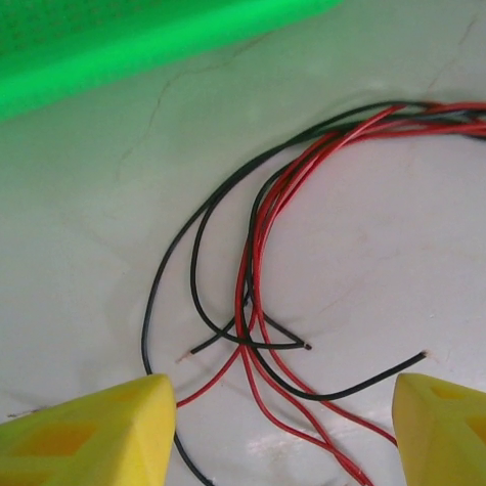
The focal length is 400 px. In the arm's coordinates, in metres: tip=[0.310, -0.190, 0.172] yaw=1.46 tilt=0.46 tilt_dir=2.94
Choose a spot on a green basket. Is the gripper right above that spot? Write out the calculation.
Green basket: at (79, 55)
Where the gripper would land: (273, 303)
Error right in the picture ≈ -0.070 m
Error up in the picture ≈ 0.106 m
Picture right, in the arm's axes = (cos(yaw), sin(yaw)) = (cos(1.46), sin(1.46)) = (0.111, 0.994)
Picture up, in the arm's axes = (-sin(yaw), cos(yaw)) = (-0.994, 0.111)
Move = error right × picture right + error up × picture up = -0.070 × (0.111, 0.994) + 0.106 × (-0.994, 0.111) = (-0.113, -0.058) m
Goal = tip + move = (0.310, -0.190) + (-0.113, -0.058) = (0.197, -0.248) m
Length of the move = √((-0.113)² + (-0.058)²) = 0.127 m
Lined up (within 0.02 m)? 0.127 ≥ 0.02, so no
